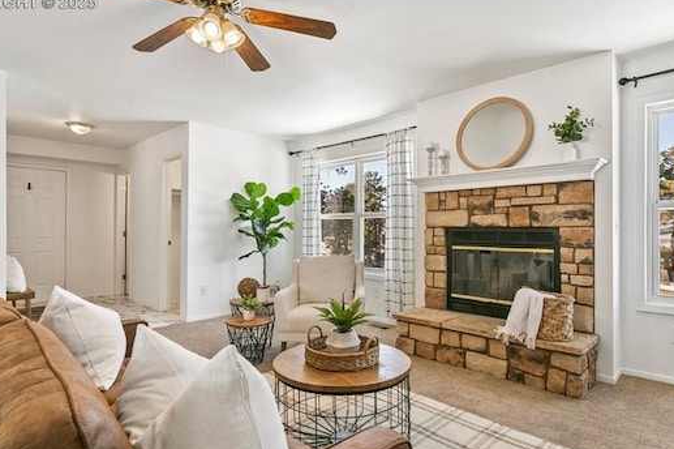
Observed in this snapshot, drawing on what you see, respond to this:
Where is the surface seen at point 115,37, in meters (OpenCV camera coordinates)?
(-1.54, -1.30, 2.94)

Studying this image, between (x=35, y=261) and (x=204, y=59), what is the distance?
16.8 feet

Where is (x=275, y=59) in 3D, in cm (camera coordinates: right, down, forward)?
(-47, -129, 322)

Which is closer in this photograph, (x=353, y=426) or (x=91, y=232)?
(x=353, y=426)

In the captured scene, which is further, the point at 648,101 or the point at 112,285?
the point at 112,285

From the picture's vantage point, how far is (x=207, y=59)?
3.28m

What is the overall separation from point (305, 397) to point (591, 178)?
2.64 meters

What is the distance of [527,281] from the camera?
11.0 feet

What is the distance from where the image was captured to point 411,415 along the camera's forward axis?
239cm

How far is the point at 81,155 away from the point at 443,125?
5.70 m

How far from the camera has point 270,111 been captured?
15.2ft

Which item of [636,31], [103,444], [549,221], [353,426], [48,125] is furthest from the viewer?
[48,125]

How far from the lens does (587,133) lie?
310 cm

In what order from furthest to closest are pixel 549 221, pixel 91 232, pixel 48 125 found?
1. pixel 91 232
2. pixel 48 125
3. pixel 549 221

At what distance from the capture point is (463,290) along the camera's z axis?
12.3 feet

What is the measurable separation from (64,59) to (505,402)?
13.6 feet

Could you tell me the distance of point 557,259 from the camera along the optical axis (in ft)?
10.4

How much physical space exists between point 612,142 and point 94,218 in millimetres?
7351

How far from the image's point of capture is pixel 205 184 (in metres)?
5.19

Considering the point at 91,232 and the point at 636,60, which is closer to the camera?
the point at 636,60

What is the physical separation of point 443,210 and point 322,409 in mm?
2248

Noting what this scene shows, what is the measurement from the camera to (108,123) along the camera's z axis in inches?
207

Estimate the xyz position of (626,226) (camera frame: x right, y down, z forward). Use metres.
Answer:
(2.29, 0.02, 3.07)
